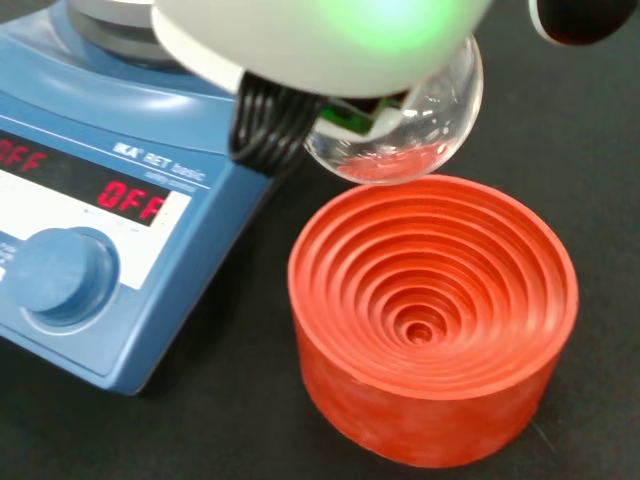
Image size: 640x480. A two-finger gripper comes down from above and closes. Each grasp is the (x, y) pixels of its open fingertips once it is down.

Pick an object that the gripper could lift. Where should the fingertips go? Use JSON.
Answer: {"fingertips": [[7, 339], [110, 212]]}

